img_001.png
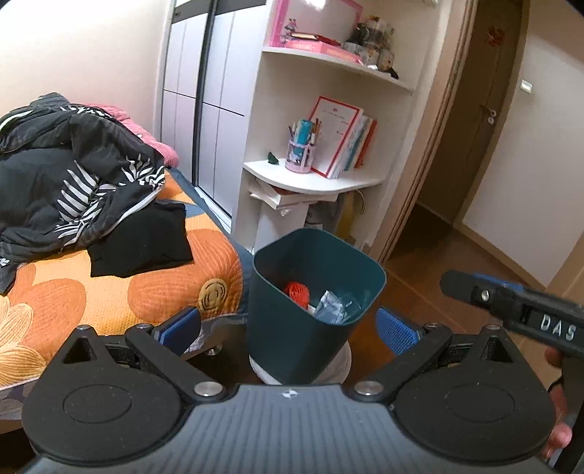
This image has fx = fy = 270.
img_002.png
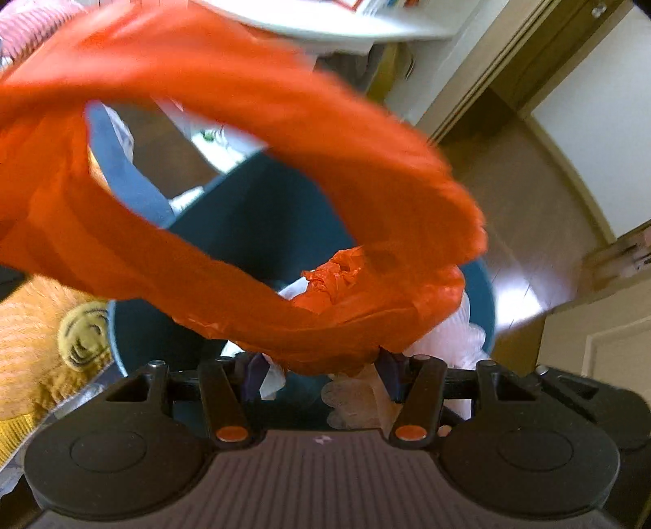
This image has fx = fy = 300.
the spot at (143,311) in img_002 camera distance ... 16.2 cm.
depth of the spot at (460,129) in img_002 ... 103.5 cm.
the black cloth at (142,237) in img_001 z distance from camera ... 47.7 cm.
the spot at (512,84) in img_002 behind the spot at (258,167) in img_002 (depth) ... 103.9 cm.
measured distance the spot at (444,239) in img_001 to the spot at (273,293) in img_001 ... 167.7 cm.
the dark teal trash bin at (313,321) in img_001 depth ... 39.7 cm.
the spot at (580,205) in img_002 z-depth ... 124.9 cm.
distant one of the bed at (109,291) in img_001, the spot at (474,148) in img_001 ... The spot at (474,148) in img_001.
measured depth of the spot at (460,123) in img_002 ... 105.2 cm.
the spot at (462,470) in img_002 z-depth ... 4.4 cm.
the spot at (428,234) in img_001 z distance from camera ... 168.1 cm.
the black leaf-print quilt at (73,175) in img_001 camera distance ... 45.9 cm.
